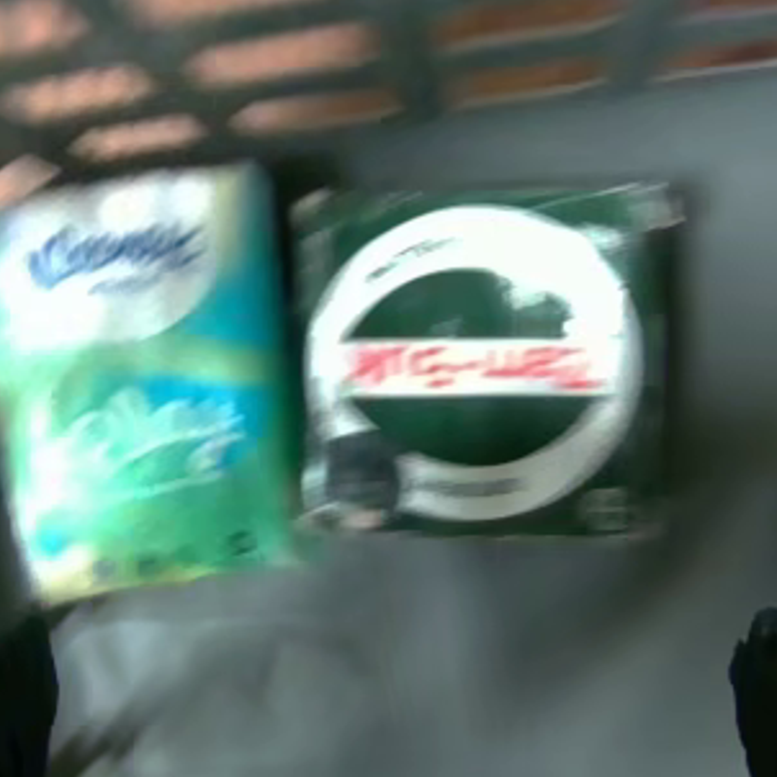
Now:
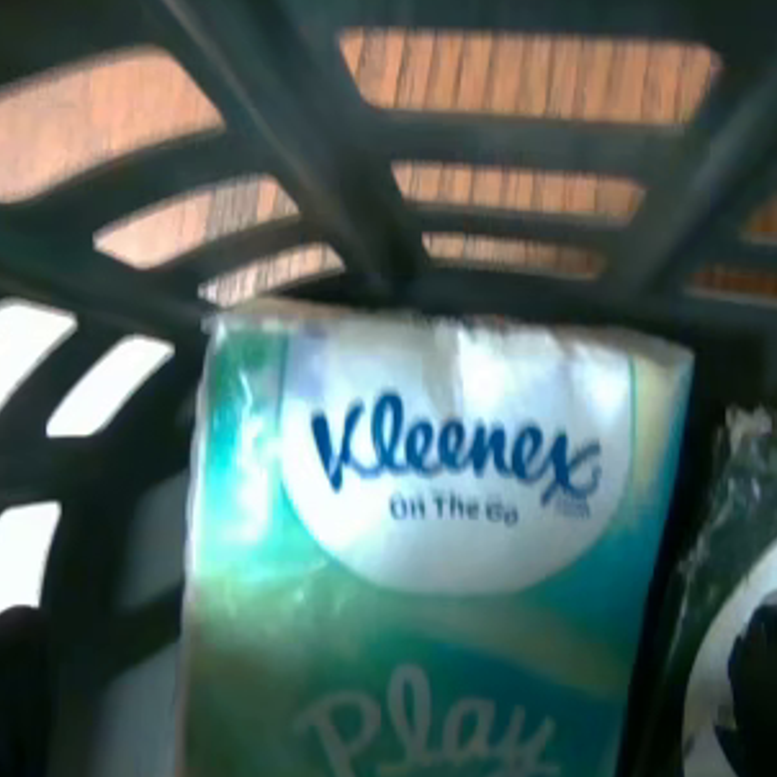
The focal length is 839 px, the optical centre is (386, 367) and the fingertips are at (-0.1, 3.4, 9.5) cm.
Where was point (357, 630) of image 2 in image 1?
[88, 372]
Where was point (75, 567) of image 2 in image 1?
out of view
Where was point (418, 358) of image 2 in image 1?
[80, 204]
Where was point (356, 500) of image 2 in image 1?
[62, 294]
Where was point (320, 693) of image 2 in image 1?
[78, 417]
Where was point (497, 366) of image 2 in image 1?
[131, 197]
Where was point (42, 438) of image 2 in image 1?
out of view
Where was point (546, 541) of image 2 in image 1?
[184, 290]
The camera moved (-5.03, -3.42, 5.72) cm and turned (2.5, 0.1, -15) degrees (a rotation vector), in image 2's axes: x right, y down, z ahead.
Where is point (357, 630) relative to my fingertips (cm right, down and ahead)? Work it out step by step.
Same point in image 1: (88, 372)
Lens distortion: small
With the camera's turn undone = (88, 372) rotated by (-2.5, -0.1, 15) degrees = (91, 331)
Disparity in y = 331 - 630 = -299 px
Pixels from centre = 331 - 367 = -36 px
Depth = (focal length × move down - pixels from centre × move ahead) / disparity = (839 × (-3.42) - (-36) × 5.72) / (-299) = (-2869.38 - (-205.92)) / (-299) = -2663.46 / (-299) = 8.9 cm
Right of the camera = (x - centre x) × depth / focal length = (357 - 386) × 8.9 / 839 = -0.3 cm
Down from the camera = (y - centre y) × depth / focal length = (630 - 367) × 8.9 / 839 = 2.8 cm
Offset = (right, down, depth) - fingertips = (-0.3, 2.8, 8.9) - (-0.1, 3.4, 9.5) = (-0.2, -0.6, -0.6) cm
Between the fingers? yes
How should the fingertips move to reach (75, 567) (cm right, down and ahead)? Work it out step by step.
Same point in image 1: out of view, so can't triangulate
Depth ≈ 11.6 cm
Right of the camera = (x - centre x) × depth / focal length = (75 - 386) × 11.6 / 839 = -4.3 cm
Down from the camera = (y - centre y) × depth / focal length = (567 - 367) × 11.6 / 839 = 2.8 cm
Offset = (right, down, depth) - fingertips = (-4.3, 2.8, 11.6) - (-0.1, 3.4, 9.5) = (-4.2, -0.6, 2.1) cm
Between the fingers? no
